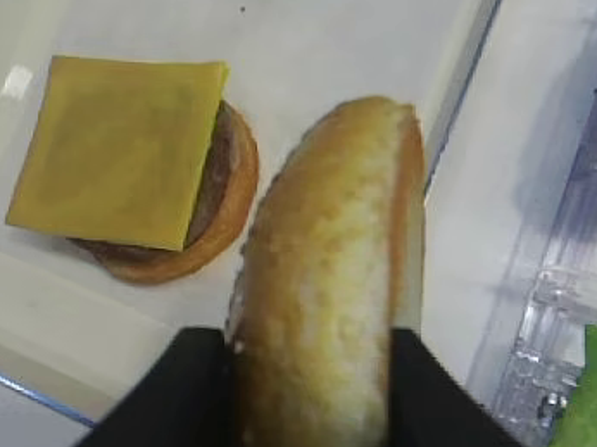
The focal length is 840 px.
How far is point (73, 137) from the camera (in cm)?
37.4
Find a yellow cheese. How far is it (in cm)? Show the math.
Pixel: (114, 164)
Edge pixels: (94, 238), (137, 62)
Size in pixels = √((137 - 94)² + (238 - 62)²) = 181 px
True size ≈ 8.0 cm
Depth = focal length × true size / size in pixels = 840 × 8.0 / 181 = 37.1 cm
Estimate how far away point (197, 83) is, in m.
0.359
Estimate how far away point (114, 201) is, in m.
0.356
